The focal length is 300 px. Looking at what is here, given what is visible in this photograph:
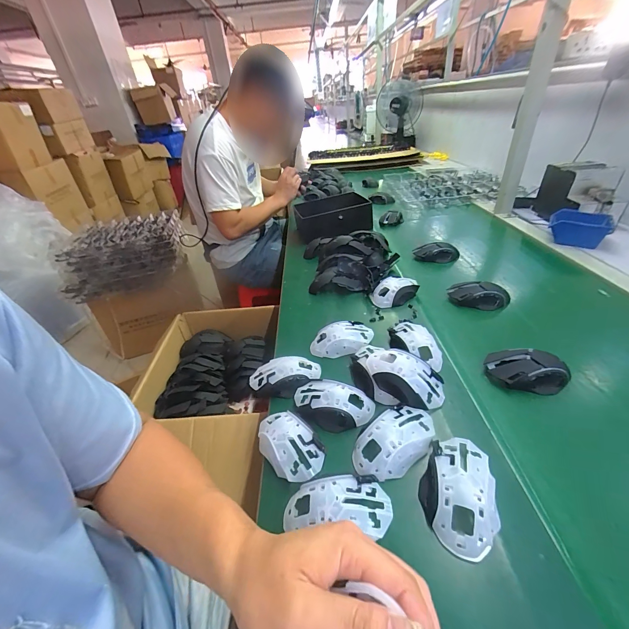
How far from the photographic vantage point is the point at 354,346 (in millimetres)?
525

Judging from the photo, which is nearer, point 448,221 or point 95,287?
point 448,221

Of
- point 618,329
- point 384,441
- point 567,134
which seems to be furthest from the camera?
point 567,134

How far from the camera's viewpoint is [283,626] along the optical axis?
0.16 metres

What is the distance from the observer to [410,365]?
429mm

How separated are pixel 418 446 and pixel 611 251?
80.0cm

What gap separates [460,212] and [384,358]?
858 mm

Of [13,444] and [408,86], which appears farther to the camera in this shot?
[408,86]

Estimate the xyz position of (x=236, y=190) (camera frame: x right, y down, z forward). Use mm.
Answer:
(-276, -442, 1062)

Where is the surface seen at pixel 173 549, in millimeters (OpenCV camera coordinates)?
(-117, 195, 247)

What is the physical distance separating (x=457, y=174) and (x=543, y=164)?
18.78 inches

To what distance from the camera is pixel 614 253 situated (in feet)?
2.44

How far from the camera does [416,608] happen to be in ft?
0.55

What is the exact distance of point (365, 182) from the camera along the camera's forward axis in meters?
1.53

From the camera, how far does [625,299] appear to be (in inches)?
23.77

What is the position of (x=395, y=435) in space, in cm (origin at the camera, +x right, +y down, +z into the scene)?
(9.9, 14.9, 36.6)

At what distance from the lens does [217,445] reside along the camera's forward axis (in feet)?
1.74

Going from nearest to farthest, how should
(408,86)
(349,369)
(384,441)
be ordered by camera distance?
(384,441), (349,369), (408,86)

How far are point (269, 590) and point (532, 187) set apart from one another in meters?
1.32

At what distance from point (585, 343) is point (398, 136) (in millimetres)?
2279

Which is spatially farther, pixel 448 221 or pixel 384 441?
pixel 448 221

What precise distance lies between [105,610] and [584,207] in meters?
1.18

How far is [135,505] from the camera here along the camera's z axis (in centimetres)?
28.7
